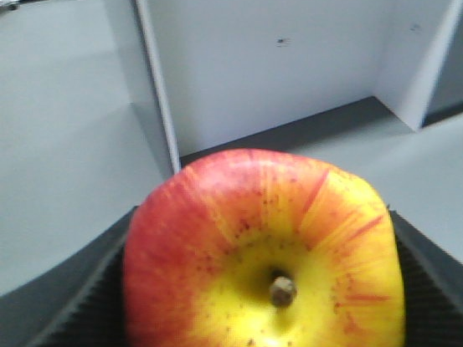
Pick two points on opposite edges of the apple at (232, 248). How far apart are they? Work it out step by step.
True span ≈ 6.2 cm
Opposite edges: (125, 248), (395, 248)
Apparent span = 395 - 125 = 270 px
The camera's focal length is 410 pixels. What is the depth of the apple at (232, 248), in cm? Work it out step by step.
Distance = focal length * true span / apparent span = 410 * 6.2 / 270 = 9.4 cm
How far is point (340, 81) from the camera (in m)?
1.931
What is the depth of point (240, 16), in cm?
145.7
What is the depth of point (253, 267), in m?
0.095
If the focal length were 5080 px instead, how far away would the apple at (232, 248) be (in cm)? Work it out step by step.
Distance = focal length * true span / apparent span = 5080 * 6.2 / 270 = 116.7 cm
